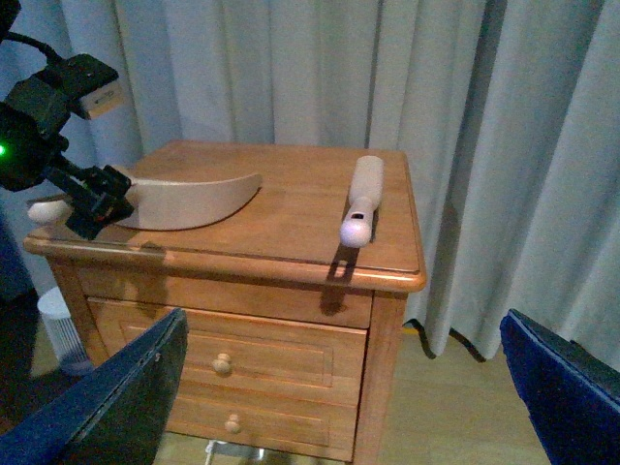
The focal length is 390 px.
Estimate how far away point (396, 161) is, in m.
0.685
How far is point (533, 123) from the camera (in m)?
0.699
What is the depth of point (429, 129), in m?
0.721
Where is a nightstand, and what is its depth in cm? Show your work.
Location: (295, 312)
Endpoints: (25, 245), (402, 312)
Span in the image = sqrt((402 - 25)^2 + (312 - 245)^2) = 383 px
True span ≈ 44.9 cm
Depth = focal length * true span / span in the image = 390 * 44.9 / 383 = 45.7 cm
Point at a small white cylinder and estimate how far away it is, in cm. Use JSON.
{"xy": [74, 360], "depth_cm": 86.3}
